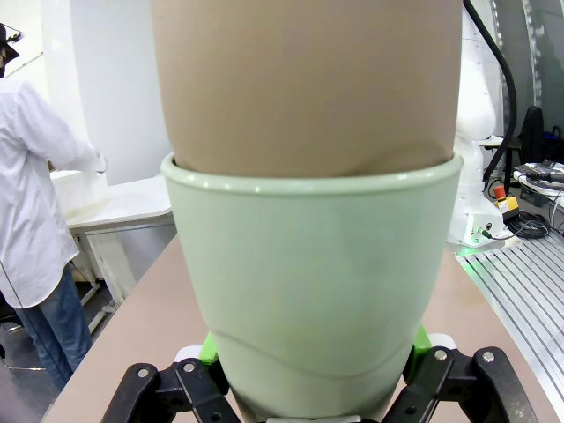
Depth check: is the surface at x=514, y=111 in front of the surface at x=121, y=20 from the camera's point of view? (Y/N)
Y
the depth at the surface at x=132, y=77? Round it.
203 centimeters
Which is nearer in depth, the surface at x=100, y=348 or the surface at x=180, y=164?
the surface at x=180, y=164
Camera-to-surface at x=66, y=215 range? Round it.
122 centimeters
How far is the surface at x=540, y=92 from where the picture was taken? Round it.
260 centimeters
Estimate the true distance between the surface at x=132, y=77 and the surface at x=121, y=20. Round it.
47 centimeters
